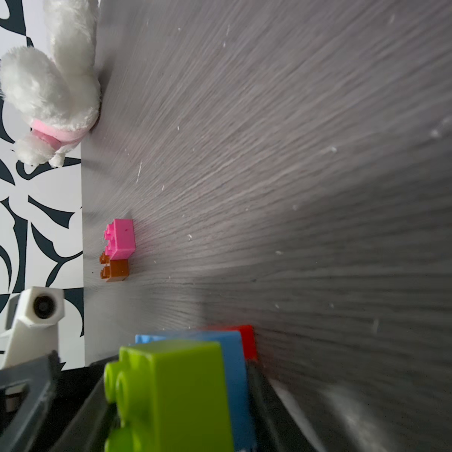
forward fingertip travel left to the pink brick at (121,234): 16 centimetres
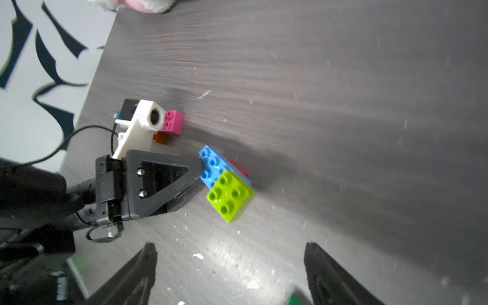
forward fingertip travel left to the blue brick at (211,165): 9 centimetres
